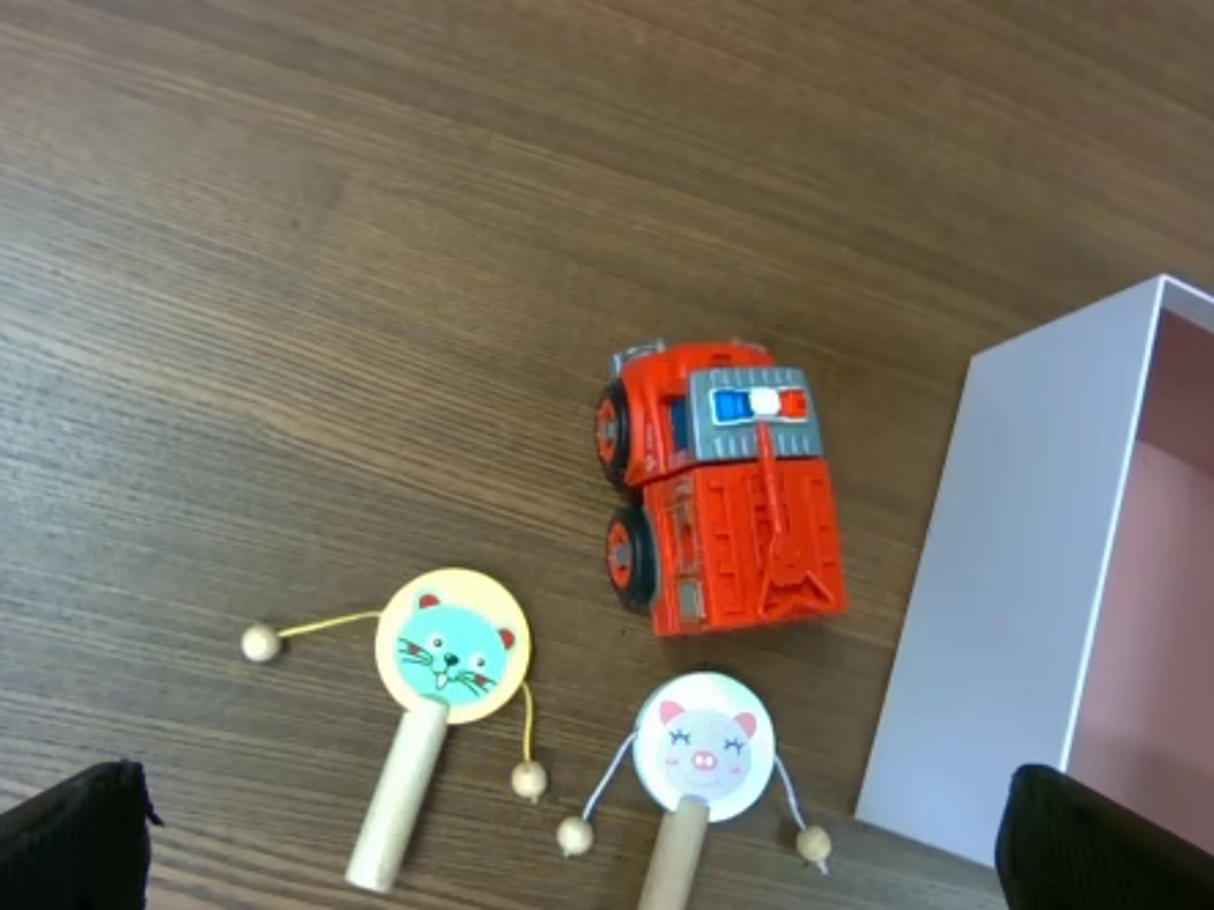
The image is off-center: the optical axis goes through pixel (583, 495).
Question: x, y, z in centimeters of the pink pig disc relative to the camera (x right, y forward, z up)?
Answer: 4.2, 30.3, -8.7

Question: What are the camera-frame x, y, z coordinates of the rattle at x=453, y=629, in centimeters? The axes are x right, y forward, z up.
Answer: -4.1, 28.9, -4.4

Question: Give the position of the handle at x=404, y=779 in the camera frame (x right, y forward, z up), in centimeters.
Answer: -5.4, 27.3, -8.8

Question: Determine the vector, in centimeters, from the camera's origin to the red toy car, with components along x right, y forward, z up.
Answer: 3.7, 25.8, 1.7

